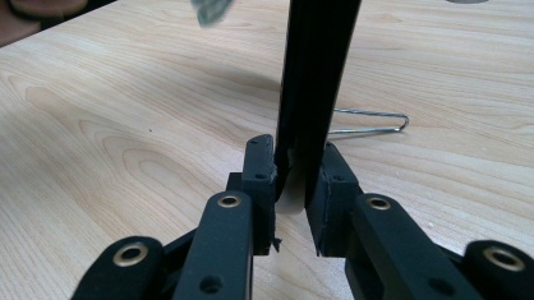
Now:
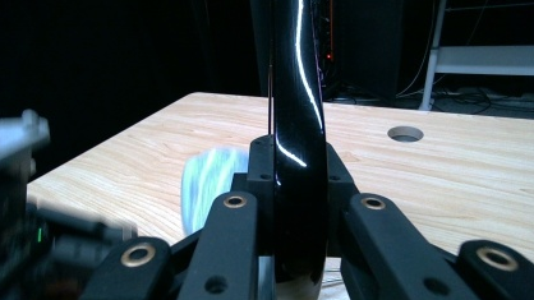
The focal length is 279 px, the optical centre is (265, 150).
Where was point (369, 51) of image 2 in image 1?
out of view
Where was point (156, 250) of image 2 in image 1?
on the gripper
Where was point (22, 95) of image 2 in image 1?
out of view
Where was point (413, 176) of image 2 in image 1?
[474, 35]
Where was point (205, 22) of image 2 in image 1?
out of view
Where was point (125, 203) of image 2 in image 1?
[112, 61]
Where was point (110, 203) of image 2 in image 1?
[95, 61]
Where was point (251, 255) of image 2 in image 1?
on the gripper
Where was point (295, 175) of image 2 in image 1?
moved
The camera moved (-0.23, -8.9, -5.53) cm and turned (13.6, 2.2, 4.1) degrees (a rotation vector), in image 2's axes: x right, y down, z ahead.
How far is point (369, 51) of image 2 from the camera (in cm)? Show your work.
Same point in image 1: out of view, so can't triangulate
Estimated depth: about 155.0 cm
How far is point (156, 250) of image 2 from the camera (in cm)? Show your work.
Same point in image 1: it moves with the camera, so can't triangulate
Estimated depth: about 5.8 cm
